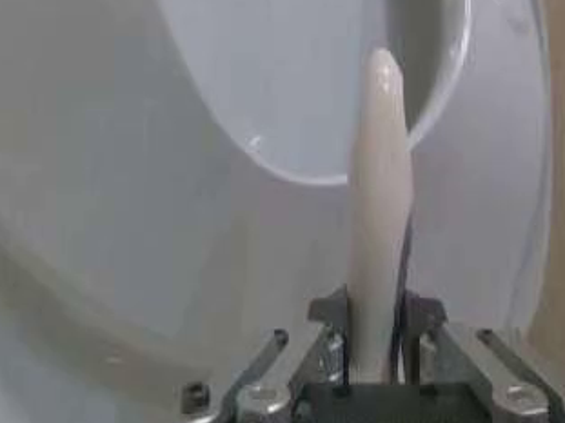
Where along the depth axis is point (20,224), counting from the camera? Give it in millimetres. 219
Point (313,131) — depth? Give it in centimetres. 33.8
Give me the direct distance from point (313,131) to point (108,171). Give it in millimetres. 141
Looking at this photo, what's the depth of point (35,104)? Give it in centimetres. 21.2
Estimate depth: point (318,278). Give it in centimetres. 28.9
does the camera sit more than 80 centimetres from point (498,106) no
